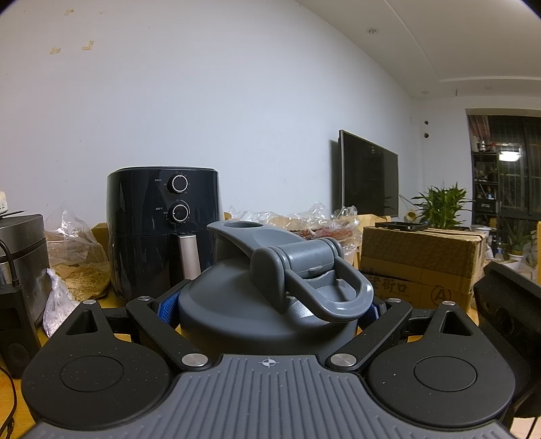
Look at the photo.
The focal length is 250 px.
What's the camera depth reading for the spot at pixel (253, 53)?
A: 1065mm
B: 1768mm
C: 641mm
A

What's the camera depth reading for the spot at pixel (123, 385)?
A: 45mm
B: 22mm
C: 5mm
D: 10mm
A

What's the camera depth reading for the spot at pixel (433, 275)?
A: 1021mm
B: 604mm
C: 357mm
C

